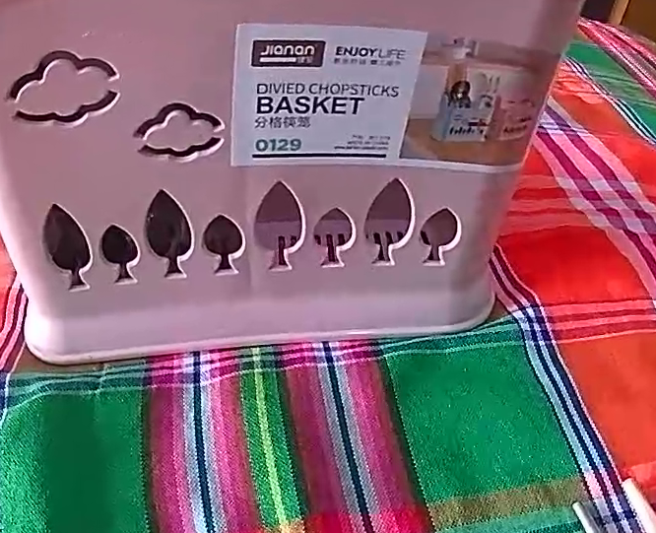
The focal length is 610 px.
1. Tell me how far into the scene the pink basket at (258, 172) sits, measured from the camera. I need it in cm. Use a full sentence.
The pink basket at (258, 172) has a depth from the camera of 14.3 cm.
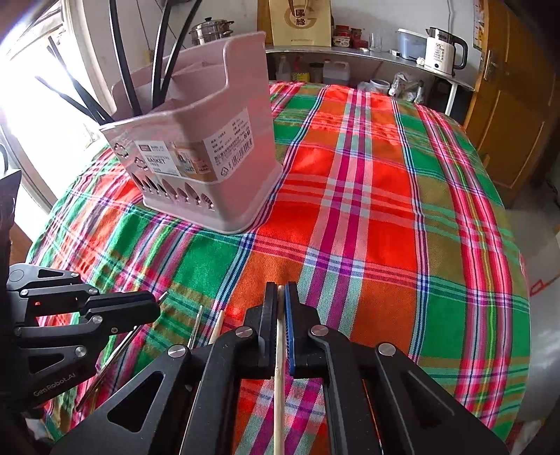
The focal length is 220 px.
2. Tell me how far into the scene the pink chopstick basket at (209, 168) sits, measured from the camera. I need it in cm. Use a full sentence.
The pink chopstick basket at (209, 168) has a depth from the camera of 12.5 cm.
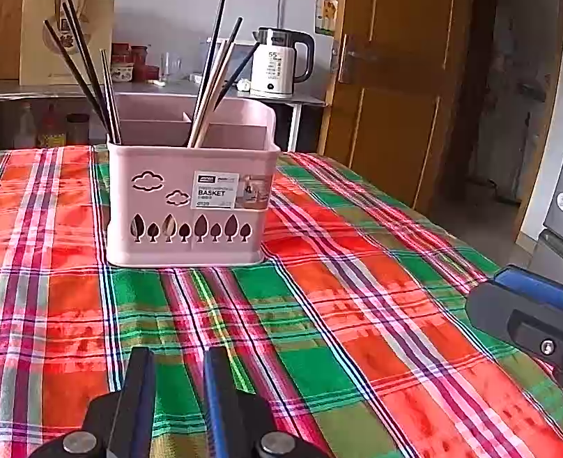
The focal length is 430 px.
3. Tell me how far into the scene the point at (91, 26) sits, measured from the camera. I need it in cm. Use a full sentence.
The point at (91, 26) has a depth from the camera of 120.7 cm.
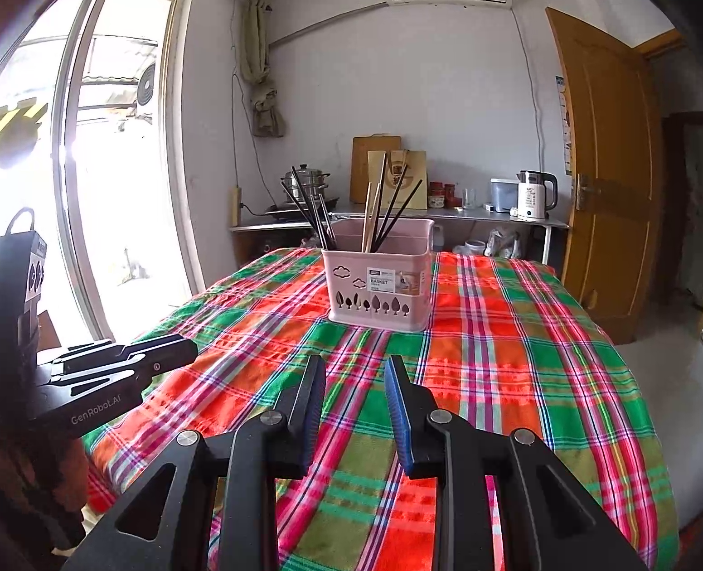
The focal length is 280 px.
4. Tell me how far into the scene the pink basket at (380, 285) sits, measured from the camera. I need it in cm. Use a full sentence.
The pink basket at (380, 285) has a depth from the camera of 37.3 cm.
